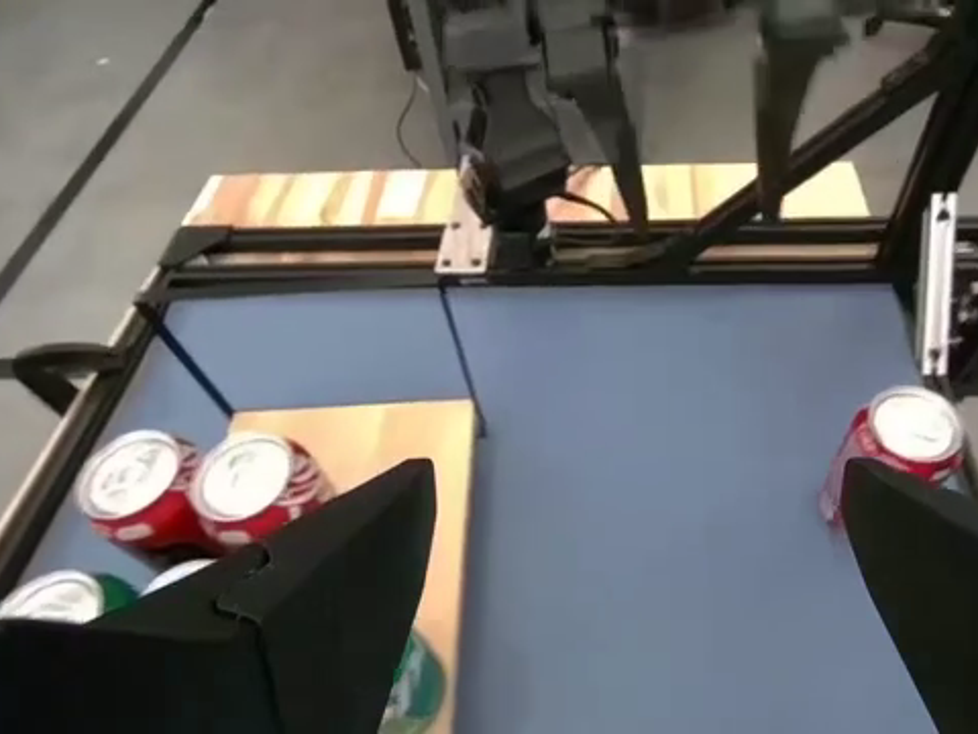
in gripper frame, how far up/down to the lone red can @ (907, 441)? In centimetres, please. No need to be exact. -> For the arm to point straight at the lone red can @ (907, 441), its up/down shift in the tool frame is 12 centimetres down.
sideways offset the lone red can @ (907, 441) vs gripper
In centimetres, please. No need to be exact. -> For the lone red can @ (907, 441): 19 centimetres right.
